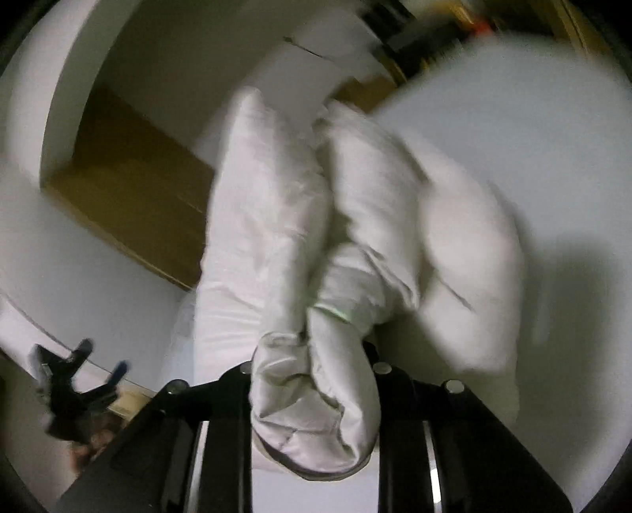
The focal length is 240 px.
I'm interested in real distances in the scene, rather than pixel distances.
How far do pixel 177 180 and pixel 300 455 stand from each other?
1653 mm

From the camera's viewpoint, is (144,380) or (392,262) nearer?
(392,262)

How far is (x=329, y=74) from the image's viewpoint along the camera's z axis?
1.244 m

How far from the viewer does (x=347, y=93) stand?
3.748ft

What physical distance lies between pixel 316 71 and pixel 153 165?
1227 mm

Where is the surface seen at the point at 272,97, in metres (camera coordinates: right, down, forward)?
(-0.283, -1.089, 1.350)

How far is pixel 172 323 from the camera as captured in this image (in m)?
0.893

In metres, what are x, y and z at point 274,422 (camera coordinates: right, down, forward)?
(-0.012, 0.051, 0.062)

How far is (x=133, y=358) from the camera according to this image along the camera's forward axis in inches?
26.70

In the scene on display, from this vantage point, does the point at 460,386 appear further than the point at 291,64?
No

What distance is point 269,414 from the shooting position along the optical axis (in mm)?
64

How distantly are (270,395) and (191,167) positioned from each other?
182.4 centimetres

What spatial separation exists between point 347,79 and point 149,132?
1.445 metres

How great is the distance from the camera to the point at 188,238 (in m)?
1.187

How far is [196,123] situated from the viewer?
1423 mm

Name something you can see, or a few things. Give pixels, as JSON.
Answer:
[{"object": "white table", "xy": [533, 138]}, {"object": "white padded garment", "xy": [316, 245]}]

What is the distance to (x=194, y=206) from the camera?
1.340 meters
